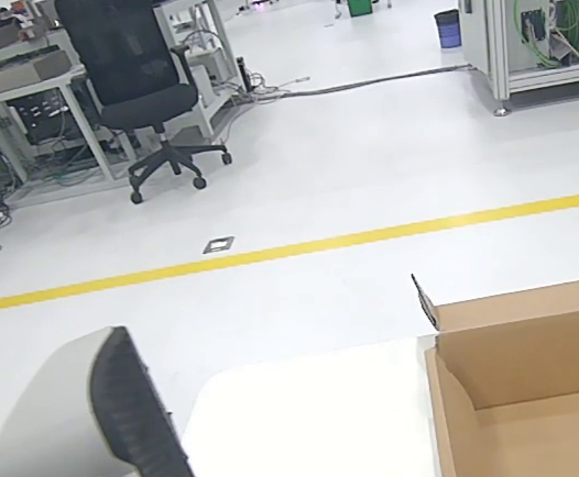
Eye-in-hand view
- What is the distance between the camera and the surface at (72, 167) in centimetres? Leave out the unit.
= 409
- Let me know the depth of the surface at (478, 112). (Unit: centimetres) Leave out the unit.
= 300
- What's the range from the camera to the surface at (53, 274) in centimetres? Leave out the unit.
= 269
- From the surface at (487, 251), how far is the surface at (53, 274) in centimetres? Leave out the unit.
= 199
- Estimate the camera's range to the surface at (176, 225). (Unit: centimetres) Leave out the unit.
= 278
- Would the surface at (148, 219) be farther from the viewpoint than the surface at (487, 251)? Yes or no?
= Yes.
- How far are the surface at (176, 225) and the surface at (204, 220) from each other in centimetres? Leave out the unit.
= 14
